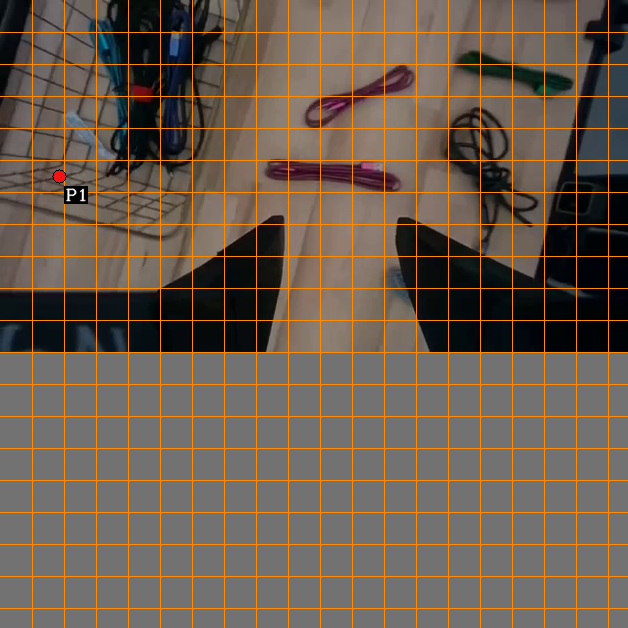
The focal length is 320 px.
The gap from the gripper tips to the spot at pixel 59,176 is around 42 centimetres.
